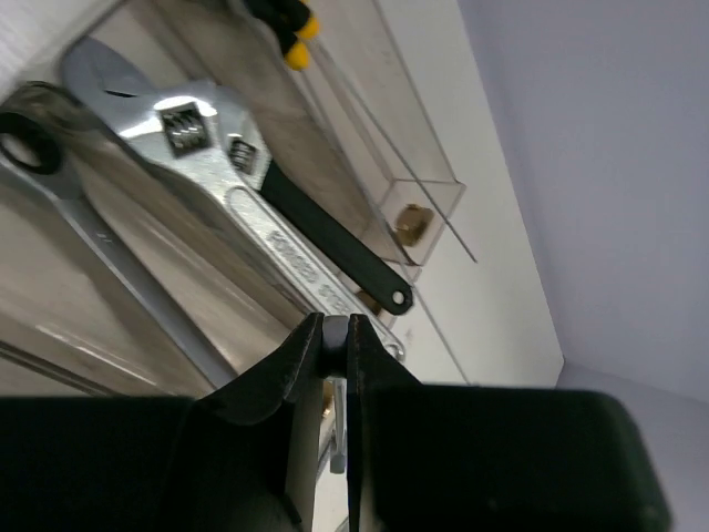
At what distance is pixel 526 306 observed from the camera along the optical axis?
2.259 feet

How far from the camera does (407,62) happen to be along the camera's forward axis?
14.04 inches

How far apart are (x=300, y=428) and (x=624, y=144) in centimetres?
49.9

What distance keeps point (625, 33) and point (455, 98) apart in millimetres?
148

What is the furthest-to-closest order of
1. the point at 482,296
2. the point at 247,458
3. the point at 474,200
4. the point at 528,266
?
the point at 528,266, the point at 482,296, the point at 474,200, the point at 247,458

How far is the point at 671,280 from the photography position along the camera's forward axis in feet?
1.941

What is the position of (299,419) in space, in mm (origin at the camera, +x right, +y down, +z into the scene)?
(-11, 32, 95)

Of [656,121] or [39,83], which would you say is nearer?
[39,83]

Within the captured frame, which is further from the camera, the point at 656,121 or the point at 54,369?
the point at 656,121

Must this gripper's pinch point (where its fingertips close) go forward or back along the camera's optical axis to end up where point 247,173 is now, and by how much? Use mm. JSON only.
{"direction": "forward", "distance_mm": 83}

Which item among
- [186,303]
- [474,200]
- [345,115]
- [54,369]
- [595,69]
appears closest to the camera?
[54,369]

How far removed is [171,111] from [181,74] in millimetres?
35

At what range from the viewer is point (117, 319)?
0.220m

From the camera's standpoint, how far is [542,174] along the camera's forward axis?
1.800ft

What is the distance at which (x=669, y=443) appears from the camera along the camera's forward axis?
0.819 meters

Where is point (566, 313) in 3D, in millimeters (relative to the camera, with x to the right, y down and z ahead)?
(406, 75, 806)

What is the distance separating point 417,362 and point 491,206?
21.3 centimetres

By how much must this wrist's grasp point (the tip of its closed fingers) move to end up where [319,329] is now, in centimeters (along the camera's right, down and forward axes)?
(-0.4, 0.0, -1.8)

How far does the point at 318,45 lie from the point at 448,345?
0.352 m

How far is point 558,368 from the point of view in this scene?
92.4 centimetres

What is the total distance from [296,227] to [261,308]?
0.222ft

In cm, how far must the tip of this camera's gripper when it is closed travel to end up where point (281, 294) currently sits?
13.0

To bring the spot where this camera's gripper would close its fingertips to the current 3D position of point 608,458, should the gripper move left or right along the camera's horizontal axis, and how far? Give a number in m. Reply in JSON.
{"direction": "right", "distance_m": 0.024}

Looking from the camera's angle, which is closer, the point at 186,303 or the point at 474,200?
the point at 186,303

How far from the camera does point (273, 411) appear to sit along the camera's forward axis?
6.6 cm

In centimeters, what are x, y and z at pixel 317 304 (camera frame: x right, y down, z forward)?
(-1.9, 1.8, 24.9)

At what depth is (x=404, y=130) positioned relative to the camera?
371mm
